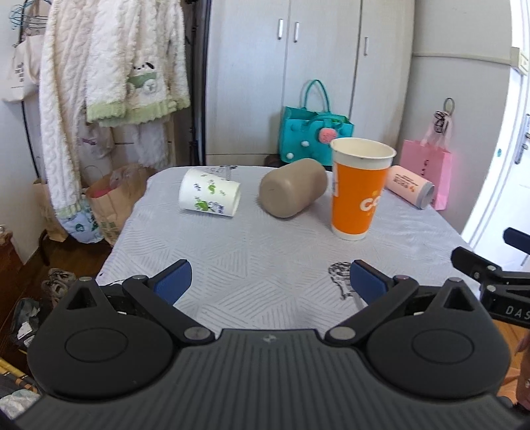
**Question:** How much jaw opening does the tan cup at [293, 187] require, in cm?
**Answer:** 7.4 centimeters

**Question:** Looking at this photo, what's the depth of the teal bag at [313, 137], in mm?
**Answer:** 933 millimeters

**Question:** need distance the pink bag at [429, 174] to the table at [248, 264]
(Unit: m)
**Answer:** 0.983 meters

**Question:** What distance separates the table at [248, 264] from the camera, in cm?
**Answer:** 28.9 centimeters

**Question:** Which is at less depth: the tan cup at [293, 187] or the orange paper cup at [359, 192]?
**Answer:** The orange paper cup

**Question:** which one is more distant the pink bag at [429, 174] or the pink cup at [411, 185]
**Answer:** The pink bag

